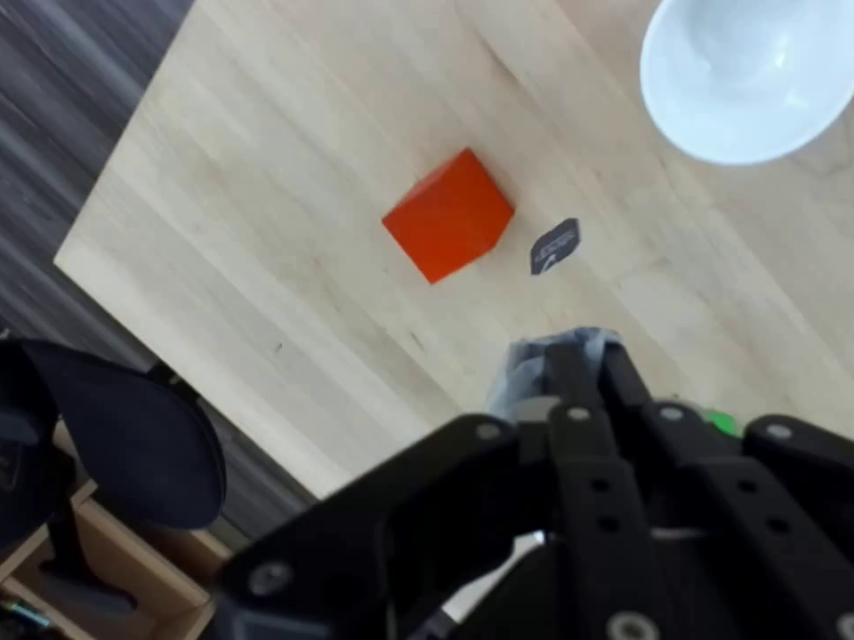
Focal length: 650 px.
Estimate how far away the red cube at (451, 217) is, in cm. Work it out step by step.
Physical span: about 7.0 cm
Opposite edges: (406, 253), (496, 183)
Span in the image = sqrt((496 - 406)^2 + (253 - 183)^2) = 114 px
Distance = focal length * physical span / span in the image = 650 * 7.0 / 114 = 39.9 cm
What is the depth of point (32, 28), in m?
1.58
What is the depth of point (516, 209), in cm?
41.1
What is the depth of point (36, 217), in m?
1.97
